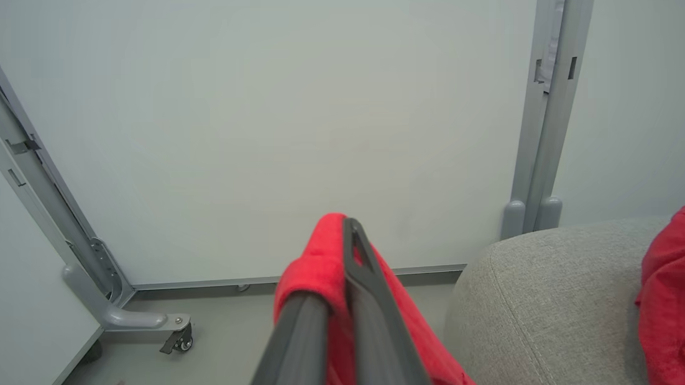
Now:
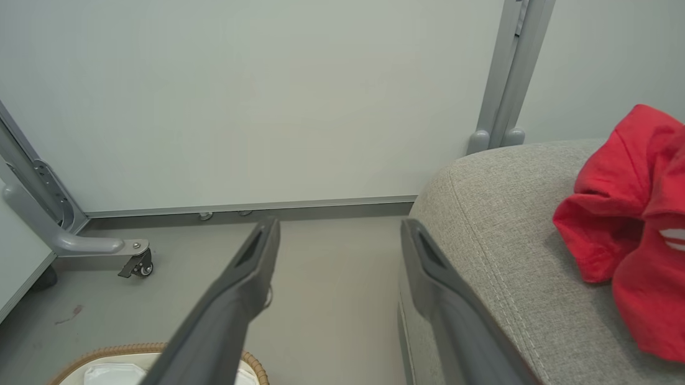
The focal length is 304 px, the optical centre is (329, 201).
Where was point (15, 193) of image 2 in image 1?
[73, 272]
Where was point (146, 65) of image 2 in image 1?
[196, 155]
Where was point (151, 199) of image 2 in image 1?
[194, 272]
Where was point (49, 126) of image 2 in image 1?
[107, 208]
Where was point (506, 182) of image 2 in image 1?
[551, 277]
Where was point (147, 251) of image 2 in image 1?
[188, 326]
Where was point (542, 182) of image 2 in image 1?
[590, 278]
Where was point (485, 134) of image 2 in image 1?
[520, 204]
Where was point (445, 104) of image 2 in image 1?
[477, 177]
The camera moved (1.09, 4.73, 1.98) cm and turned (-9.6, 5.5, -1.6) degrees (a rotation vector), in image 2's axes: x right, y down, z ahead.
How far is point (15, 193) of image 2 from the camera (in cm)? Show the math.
Same point in image 1: (73, 272)
Lens distortion: too large to triangulate
Estimated depth ≈ 55.4 cm
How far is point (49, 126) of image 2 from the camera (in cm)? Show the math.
Same point in image 1: (107, 208)
Lens distortion: too large to triangulate
Estimated depth ≈ 60.6 cm
